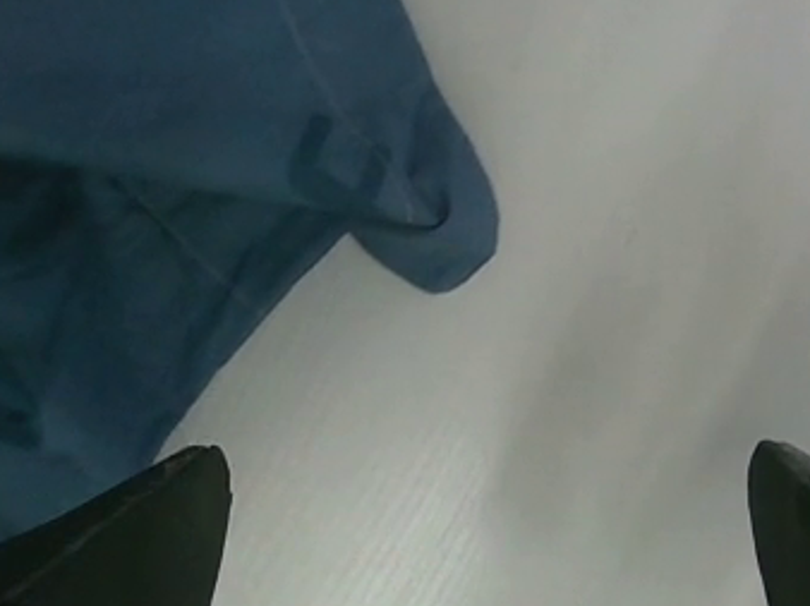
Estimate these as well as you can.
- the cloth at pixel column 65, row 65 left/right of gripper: left
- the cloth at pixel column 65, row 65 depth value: 26.1 cm
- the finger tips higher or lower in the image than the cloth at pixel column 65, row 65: lower
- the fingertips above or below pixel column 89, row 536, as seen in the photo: above
